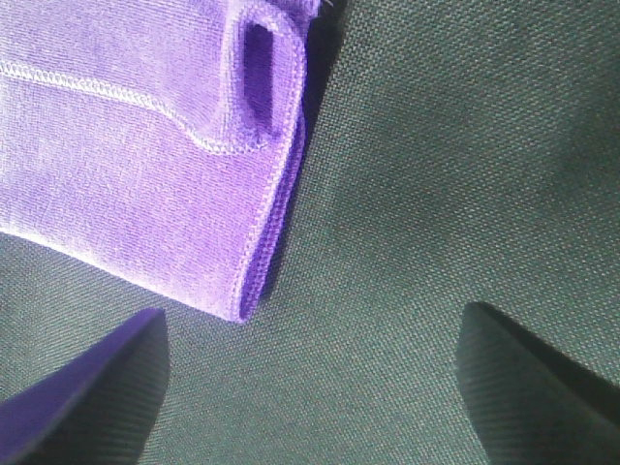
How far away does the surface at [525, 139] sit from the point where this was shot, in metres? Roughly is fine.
0.17 m.
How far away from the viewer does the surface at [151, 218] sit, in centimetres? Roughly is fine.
20 cm.
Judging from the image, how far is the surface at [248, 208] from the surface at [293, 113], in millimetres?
41 mm.
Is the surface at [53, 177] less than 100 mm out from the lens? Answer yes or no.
No.
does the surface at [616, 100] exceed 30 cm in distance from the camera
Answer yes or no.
No.
